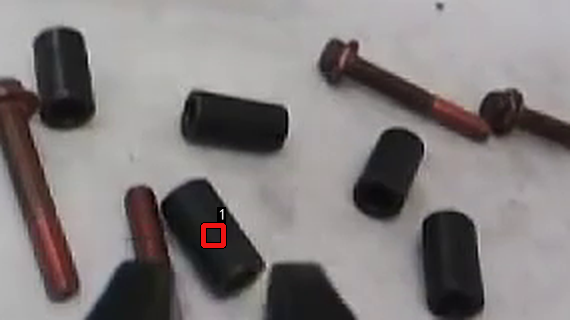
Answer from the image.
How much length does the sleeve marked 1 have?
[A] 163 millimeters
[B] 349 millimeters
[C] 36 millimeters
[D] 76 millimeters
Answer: [C] 36 millimeters
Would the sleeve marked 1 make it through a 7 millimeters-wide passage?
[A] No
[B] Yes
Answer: [A] No
